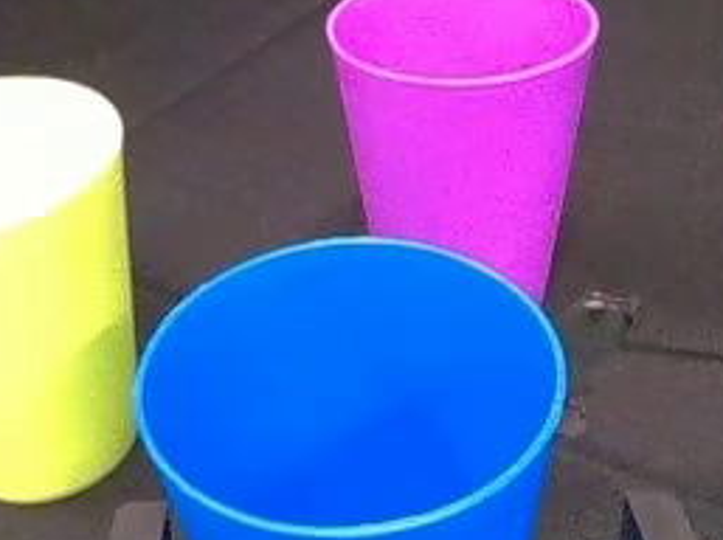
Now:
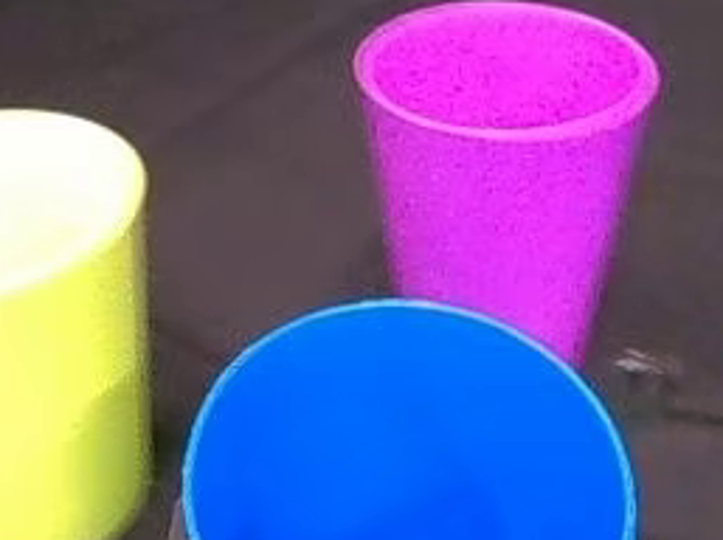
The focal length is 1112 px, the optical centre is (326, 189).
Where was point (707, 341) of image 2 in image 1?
[665, 281]
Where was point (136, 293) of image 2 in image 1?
[123, 237]
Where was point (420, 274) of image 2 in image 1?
[390, 220]
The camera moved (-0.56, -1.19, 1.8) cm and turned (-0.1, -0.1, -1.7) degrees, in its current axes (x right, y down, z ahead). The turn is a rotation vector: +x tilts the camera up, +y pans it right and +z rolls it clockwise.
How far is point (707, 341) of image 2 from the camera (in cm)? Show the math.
In image 1: (665, 281)
Lens distortion: small
With the camera's turn undone = (665, 281) rotated by (0.1, 0.1, 1.7) degrees = (664, 289)
Parallax in y = 289 − 341 = -52 px
Pixels from centre = 289 − 189 = 100 px
Depth = (focal length × move down − pixels from centre × move ahead) / parallax = (1112 × (-1.19) − 100 × 1.8) / (-52) = (-1323.28 − 180) / (-52) = -1503.28 / (-52) = 28.9 cm
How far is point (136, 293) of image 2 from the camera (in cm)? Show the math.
In image 1: (123, 237)
Lens distortion: small
With the camera's turn undone = (123, 237) rotated by (0.1, 0.1, 1.7) degrees = (124, 229)
Parallax in y = 229 − 293 = -64 px
Pixels from centre = 229 − 189 = 40 px
Depth = (focal length × move down − pixels from centre × move ahead) / parallax = (1112 × (-1.19) − 40 × 1.8) / (-64) = (-1323.28 − 72) / (-64) = -1395.28 / (-64) = 21.8 cm
